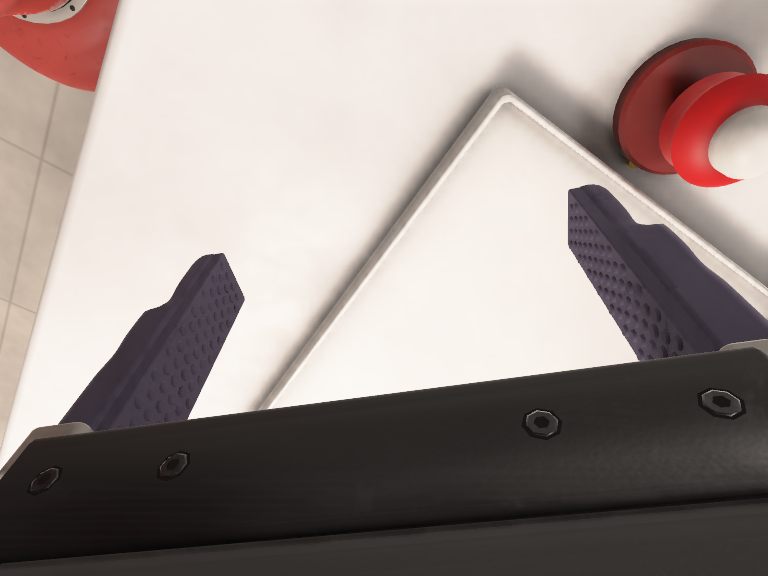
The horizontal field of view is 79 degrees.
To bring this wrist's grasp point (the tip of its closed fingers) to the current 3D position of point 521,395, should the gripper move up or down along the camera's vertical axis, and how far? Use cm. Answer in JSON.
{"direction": "down", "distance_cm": 2.7}

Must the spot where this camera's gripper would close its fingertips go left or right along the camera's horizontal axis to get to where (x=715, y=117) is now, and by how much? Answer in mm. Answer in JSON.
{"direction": "right", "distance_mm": 131}

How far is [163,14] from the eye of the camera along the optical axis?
220 mm

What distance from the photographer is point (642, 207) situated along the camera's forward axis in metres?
0.263

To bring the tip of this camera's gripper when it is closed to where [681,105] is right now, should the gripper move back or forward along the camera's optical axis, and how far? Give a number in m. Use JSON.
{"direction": "forward", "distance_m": 0.048}

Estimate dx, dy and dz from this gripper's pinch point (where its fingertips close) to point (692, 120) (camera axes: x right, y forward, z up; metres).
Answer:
(0.125, 0.039, 0.056)

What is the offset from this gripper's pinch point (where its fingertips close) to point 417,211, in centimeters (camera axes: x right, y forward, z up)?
(1.5, 9.7, 2.8)

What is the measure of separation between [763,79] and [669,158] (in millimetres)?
42

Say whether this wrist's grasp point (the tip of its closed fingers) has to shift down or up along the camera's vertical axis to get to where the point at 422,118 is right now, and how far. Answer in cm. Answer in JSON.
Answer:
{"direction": "up", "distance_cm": 7.6}

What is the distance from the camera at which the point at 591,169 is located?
0.826ft

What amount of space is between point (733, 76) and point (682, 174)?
4.1 centimetres

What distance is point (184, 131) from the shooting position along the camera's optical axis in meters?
0.251

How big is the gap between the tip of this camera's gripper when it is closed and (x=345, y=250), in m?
0.140

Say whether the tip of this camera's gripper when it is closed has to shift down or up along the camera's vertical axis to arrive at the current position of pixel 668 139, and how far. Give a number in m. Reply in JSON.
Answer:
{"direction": "up", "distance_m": 0.053}

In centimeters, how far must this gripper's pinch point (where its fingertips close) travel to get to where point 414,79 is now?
12.3

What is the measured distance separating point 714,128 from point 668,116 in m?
0.023

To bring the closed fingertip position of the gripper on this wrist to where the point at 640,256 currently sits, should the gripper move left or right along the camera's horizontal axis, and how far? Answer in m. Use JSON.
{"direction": "right", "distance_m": 0.054}

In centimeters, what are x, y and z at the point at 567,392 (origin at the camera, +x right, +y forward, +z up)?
(2.4, 6.1, -1.4)

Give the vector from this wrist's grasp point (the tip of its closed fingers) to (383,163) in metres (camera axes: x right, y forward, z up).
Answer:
(-0.003, 0.105, 0.056)

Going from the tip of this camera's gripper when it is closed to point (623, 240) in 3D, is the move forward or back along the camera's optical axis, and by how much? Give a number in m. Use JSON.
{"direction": "back", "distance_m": 0.042}
